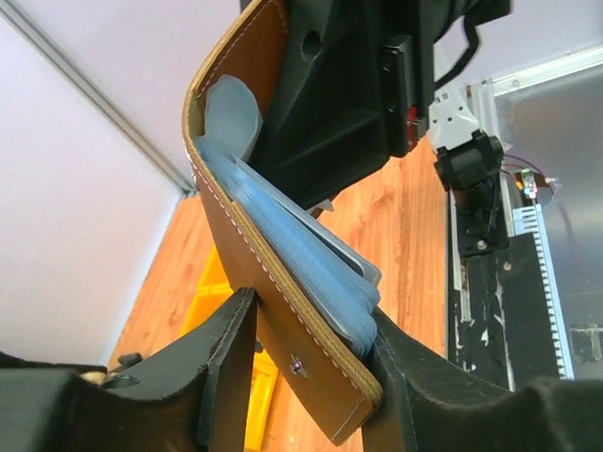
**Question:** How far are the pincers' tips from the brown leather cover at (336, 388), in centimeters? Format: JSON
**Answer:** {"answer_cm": 5.0}

